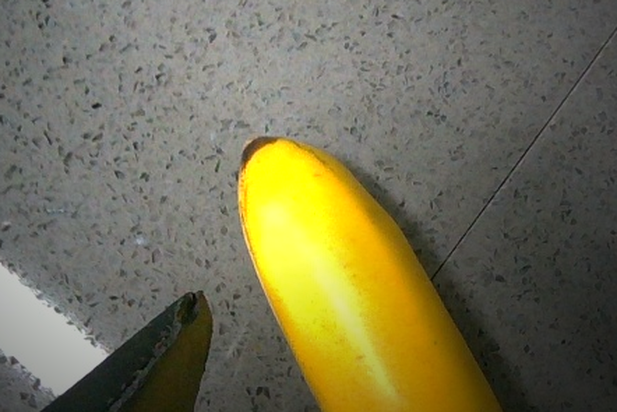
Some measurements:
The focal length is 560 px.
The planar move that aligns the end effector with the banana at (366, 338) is 0.009 metres left and 0.019 metres down.
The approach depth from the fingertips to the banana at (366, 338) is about 0.010 metres.
